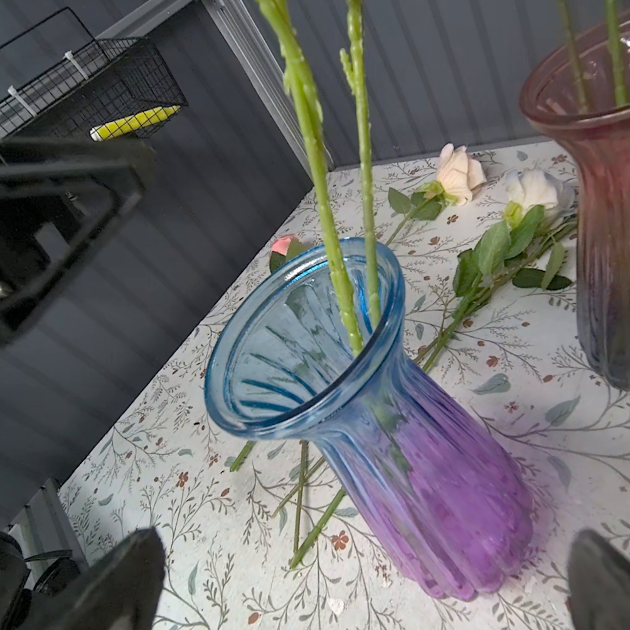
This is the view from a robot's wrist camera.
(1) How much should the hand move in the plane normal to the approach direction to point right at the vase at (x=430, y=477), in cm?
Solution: 4 centimeters right; 8 centimeters down
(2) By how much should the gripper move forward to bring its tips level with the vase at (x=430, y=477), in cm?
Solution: 10 centimeters
